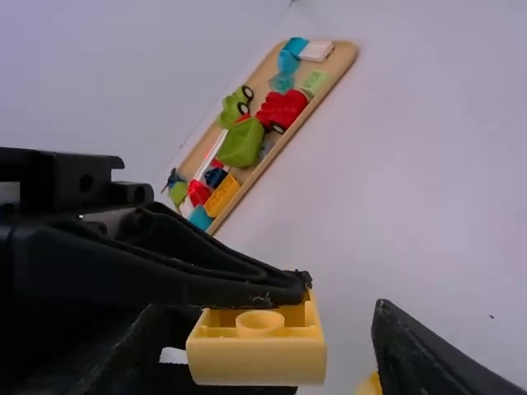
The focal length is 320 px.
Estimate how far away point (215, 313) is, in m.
0.097
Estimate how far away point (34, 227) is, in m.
0.088
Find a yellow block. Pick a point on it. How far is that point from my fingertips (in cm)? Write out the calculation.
Where the fingertips would meet: pixel (266, 319), depth ~ 9.5 cm
Yellow block: pixel (257, 360), depth ~ 7.2 cm
Forward = object depth - fingertip depth = 7.2 - 9.5 = -2.3 cm
Right of the fingertips ~ -0.2 cm
Down from the fingertips ~ 0.1 cm
Total distance = sqrt(forward**2 + right**2 + down**2) = sqrt((-2.3)**2 + (-0.2)**2 + 0.1**2) = 2.3 cm
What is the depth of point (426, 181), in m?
0.275
